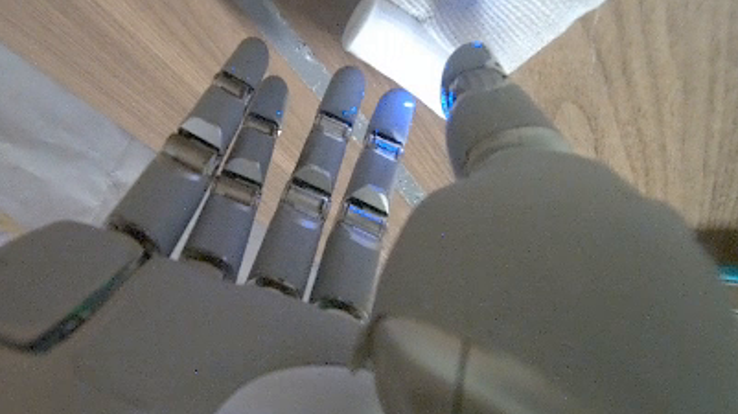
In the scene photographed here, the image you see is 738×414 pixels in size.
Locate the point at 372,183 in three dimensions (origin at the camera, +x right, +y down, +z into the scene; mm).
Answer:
(0, -7, 133)

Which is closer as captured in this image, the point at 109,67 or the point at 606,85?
the point at 606,85

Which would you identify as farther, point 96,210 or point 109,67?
point 96,210

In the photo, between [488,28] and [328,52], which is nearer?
[488,28]

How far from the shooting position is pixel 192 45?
20.2 centimetres

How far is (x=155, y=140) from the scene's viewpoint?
354 millimetres

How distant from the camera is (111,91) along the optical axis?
0.938 ft

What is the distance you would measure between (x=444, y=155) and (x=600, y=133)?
70 mm

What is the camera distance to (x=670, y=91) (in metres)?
0.154

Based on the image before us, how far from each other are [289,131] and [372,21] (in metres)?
0.130

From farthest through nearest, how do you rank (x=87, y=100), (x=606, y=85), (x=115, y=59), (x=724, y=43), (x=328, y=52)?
1. (x=87, y=100)
2. (x=115, y=59)
3. (x=328, y=52)
4. (x=606, y=85)
5. (x=724, y=43)

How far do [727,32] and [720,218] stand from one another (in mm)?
109

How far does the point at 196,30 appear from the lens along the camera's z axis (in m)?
0.190

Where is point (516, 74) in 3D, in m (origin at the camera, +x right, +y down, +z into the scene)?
(0.053, -0.046, 0.164)

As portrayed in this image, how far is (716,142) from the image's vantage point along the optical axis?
0.171 meters

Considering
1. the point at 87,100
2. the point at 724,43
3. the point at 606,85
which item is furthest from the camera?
the point at 87,100

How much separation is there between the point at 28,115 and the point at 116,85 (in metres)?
0.095

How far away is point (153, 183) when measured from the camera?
0.092 metres

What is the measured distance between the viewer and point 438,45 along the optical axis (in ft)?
0.488

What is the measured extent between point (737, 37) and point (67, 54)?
13.29 inches

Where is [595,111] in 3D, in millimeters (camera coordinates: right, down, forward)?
(82, -33, 171)

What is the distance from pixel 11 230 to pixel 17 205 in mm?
19

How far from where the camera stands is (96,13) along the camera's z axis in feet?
0.658
